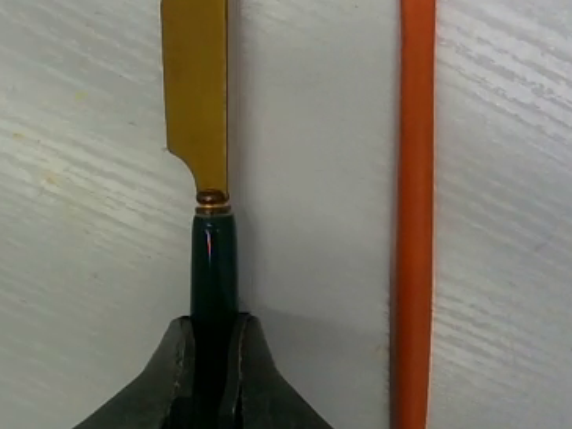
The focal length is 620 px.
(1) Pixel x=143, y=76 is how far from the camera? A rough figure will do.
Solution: Approx. 5 inches
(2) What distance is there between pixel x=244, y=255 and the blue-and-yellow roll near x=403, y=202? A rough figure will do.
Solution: No blue-and-yellow roll in this image
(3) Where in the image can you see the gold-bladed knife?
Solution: x=195, y=27
